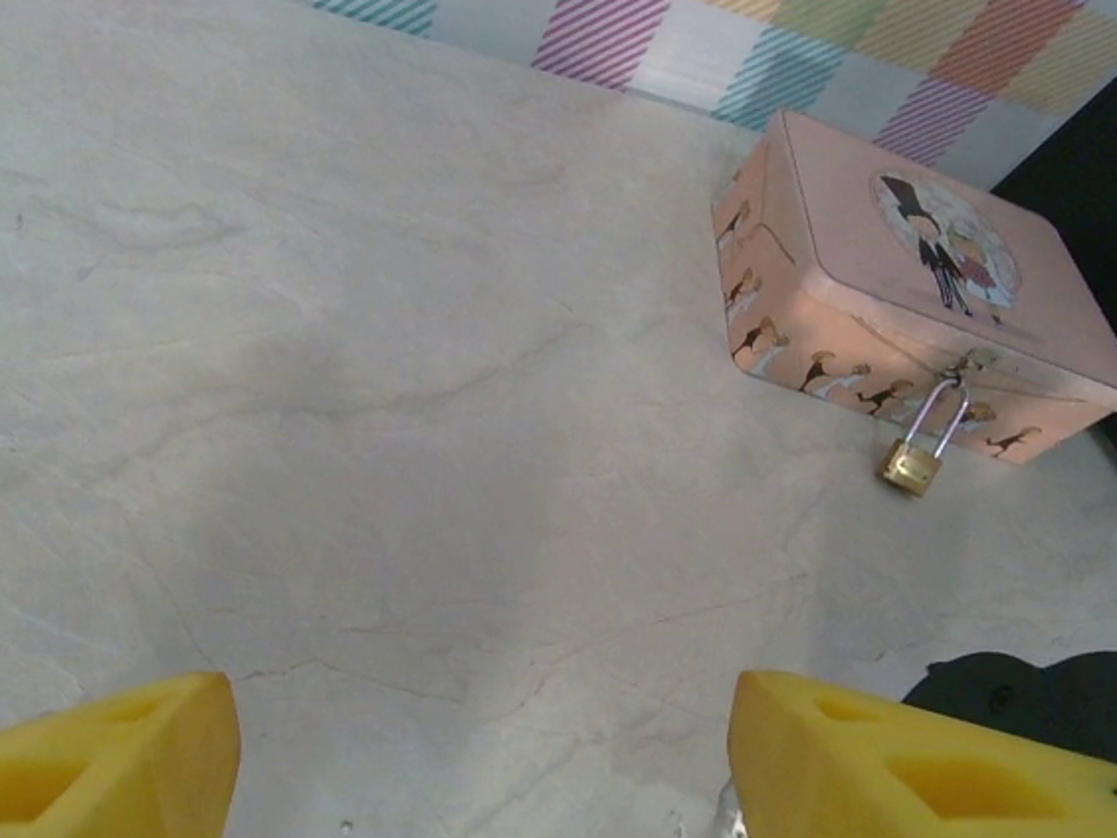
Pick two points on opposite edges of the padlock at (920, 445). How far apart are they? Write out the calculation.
True span ~ 7.8 cm
Endpoints: (899, 488), (957, 372)
Span in the image = sqrt((957 - 899)**2 + (488 - 372)**2) = 130 px
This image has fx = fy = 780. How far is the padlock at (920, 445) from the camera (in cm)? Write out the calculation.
Distance from the camera = focal length * true span / span in the image = 780 * 7.8 / 130 = 46.8 cm
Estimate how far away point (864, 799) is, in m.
0.064
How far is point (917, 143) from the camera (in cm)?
74.4
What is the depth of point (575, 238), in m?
0.508
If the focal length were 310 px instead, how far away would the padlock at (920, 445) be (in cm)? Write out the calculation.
Distance from the camera = focal length * true span / span in the image = 310 * 7.8 / 130 = 18.6 cm
